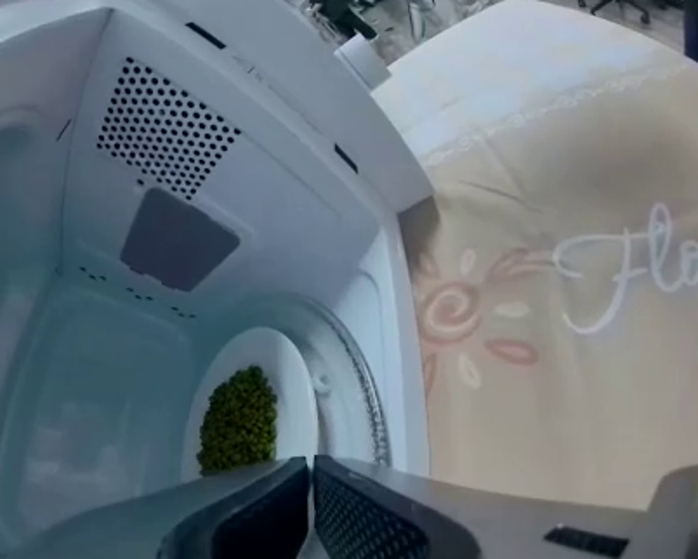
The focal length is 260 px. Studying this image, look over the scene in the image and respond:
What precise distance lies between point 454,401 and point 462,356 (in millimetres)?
27

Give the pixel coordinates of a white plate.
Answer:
(275, 358)

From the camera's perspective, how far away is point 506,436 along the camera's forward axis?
0.11 m

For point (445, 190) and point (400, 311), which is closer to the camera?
point (400, 311)

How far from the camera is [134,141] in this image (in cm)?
10.5

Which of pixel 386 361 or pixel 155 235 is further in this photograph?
pixel 155 235

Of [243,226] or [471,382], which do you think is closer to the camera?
[471,382]

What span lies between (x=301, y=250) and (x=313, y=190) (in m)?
0.04

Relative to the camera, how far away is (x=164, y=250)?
17.1 centimetres

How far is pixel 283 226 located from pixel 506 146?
0.620ft

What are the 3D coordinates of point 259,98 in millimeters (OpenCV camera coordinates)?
(-39, -90, 114)

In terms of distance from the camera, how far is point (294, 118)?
0.13 m

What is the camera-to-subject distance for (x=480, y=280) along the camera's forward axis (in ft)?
0.54

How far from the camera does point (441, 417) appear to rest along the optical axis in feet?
0.44

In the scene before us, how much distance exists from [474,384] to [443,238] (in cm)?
10.7

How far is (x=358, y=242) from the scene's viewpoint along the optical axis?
0.17 meters

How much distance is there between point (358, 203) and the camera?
0.15 m

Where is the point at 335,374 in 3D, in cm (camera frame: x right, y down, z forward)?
(-0.6, 5.1, 13.6)
